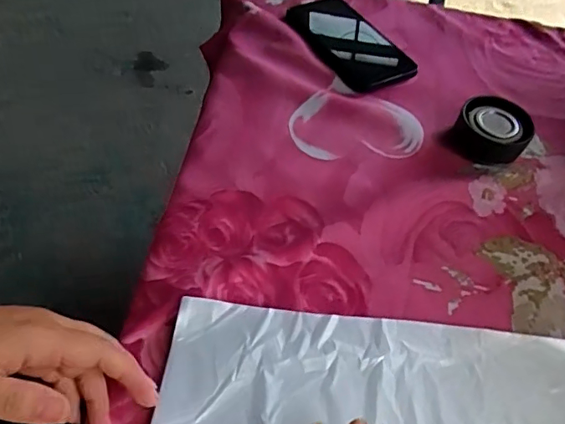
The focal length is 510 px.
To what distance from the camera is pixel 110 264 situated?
1.084m

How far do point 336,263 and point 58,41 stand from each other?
1.175 meters

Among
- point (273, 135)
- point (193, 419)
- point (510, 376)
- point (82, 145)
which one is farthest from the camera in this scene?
point (82, 145)

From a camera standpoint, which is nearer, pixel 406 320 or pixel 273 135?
pixel 406 320

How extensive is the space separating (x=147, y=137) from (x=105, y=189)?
194 mm

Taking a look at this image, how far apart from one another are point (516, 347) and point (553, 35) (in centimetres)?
42.4

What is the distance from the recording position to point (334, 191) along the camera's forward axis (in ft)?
1.480

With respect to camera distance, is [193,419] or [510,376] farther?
[510,376]

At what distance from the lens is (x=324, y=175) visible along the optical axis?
465 millimetres

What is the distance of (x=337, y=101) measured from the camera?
519 mm

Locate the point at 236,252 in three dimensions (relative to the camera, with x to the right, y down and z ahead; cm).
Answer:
(-3.7, 3.3, 41.1)

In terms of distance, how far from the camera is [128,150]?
47.76 inches

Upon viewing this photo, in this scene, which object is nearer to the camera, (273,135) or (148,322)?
(148,322)

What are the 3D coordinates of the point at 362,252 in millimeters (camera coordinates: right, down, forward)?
(64, 32, 417)

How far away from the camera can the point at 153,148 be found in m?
1.249

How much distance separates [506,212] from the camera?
460mm

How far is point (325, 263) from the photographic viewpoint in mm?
409

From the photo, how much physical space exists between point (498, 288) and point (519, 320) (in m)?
0.029

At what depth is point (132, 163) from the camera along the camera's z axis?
1148mm

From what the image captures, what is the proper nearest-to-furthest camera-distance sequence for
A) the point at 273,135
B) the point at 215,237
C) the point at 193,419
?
1. the point at 193,419
2. the point at 215,237
3. the point at 273,135

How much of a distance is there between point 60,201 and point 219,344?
0.867 metres

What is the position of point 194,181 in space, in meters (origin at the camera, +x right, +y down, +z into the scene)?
(-0.078, -0.027, 0.455)

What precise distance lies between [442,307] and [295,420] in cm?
14.5
